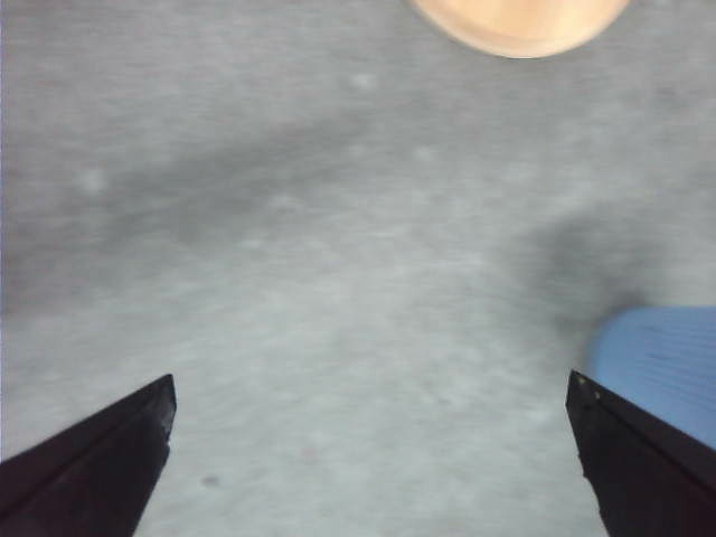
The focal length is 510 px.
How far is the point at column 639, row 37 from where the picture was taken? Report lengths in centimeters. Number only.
28.1
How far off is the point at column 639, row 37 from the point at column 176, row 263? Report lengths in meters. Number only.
0.270
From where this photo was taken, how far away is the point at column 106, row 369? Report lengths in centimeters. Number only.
21.7
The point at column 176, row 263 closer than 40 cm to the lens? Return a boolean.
true
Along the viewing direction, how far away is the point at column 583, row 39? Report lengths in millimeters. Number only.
264
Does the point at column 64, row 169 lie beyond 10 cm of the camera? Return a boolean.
true
